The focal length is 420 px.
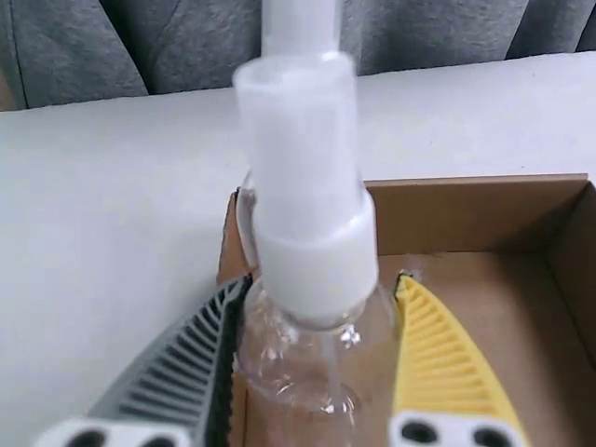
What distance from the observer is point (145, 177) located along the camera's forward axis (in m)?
0.304

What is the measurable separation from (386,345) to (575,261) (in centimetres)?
15.4

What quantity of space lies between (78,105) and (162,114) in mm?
79

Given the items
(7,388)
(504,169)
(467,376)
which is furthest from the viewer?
(504,169)

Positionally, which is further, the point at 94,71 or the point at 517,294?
the point at 94,71

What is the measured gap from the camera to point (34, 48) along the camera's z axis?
33.1 centimetres

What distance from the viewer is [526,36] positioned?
1.211ft

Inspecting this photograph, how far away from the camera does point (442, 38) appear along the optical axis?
35.2 cm

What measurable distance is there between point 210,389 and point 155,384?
0.038 ft

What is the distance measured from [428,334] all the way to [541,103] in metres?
0.306

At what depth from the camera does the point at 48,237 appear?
10.68 inches

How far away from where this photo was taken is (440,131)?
319mm

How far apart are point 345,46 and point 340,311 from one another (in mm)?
308

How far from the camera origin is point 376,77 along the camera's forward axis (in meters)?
0.373

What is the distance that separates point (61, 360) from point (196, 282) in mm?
77

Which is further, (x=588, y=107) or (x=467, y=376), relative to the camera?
(x=588, y=107)

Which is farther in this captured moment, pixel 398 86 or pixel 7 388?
pixel 398 86

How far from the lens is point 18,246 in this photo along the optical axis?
10.55 inches

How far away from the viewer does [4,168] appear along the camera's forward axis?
1.054 ft

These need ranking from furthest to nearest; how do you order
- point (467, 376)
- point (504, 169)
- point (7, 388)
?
point (504, 169) > point (7, 388) > point (467, 376)

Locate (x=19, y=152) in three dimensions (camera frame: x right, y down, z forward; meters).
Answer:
(-0.222, -0.058, 0.333)

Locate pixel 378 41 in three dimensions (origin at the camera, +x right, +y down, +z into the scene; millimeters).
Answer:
(67, -156, 356)

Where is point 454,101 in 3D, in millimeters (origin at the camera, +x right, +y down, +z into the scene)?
(126, -101, 342)
